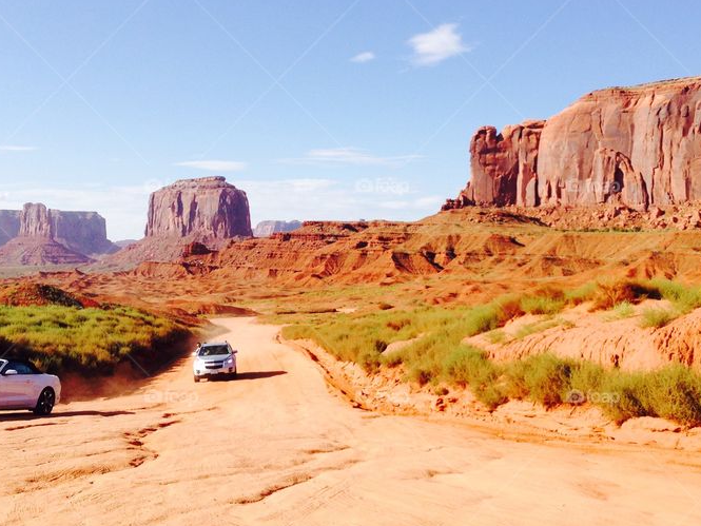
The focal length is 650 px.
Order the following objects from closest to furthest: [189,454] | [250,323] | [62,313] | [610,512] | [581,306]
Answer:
[610,512] < [189,454] < [581,306] < [62,313] < [250,323]

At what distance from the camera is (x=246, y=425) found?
43.8 feet

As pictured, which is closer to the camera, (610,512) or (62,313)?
(610,512)

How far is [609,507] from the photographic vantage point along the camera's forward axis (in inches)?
285

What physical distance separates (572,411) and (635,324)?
9.26 ft

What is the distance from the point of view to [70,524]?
5.98m

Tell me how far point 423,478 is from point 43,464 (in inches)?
193

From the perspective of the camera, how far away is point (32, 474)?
7.80 metres

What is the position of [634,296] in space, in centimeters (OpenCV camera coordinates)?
(769, 92, 1750)

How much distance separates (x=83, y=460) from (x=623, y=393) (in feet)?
31.1

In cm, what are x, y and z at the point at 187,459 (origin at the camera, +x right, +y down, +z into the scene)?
(-228, 274, 918)

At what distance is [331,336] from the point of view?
31.3 m

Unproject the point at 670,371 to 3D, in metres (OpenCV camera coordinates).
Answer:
(5.84, 1.98, 11.77)

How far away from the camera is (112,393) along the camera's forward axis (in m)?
21.5

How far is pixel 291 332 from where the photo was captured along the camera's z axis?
1648 inches

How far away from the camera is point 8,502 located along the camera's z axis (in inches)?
263

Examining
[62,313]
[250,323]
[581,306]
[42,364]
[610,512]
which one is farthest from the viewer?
[250,323]

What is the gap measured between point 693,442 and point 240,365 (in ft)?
64.6

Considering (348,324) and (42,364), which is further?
(348,324)

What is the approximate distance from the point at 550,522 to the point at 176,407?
40.4 ft

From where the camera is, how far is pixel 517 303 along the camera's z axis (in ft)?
66.7

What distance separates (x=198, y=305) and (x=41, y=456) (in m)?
71.6

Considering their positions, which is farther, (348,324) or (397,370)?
(348,324)
